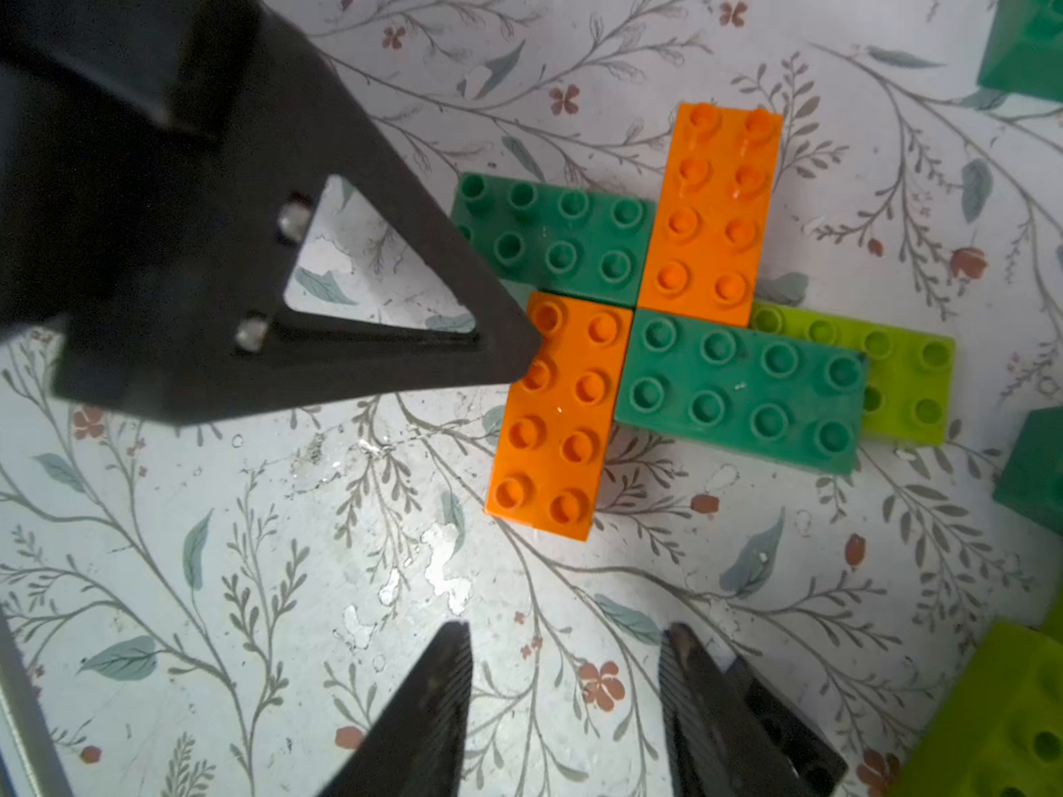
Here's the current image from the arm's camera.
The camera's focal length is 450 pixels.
> If the image centre were the origin and the x-axis pointed right, would the orange brick at (715, 197)'s x value be negative or positive?
A: negative
B: positive
B
> Where, left or right, would the green brick at (751, 393) be in a left-right mirrored copy of the picture?
A: left
B: right
A
> To help a person at the camera spot the lime brick at (912, 359), should I tell them it's right or left of the orange brick at (715, 197)?
A: left
B: right
B
> If the image were rotated 180 degrees in its own plane, which side of the green brick at (751, 393) would the lime brick at (912, 359) be on, left or right?
A: right
B: left
B
